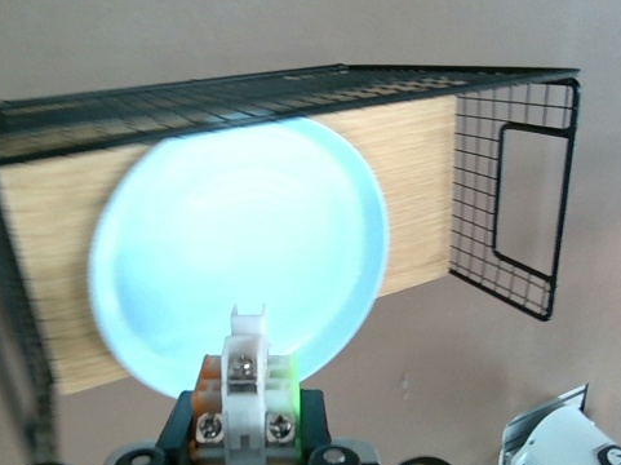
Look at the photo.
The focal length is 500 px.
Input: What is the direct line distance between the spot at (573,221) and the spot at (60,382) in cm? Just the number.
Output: 68.9
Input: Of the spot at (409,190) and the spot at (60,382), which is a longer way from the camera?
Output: spot at (409,190)
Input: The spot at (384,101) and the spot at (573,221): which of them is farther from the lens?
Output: spot at (573,221)
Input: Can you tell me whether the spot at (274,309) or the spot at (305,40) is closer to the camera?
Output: spot at (274,309)
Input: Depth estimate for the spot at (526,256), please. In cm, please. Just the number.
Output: 69.8
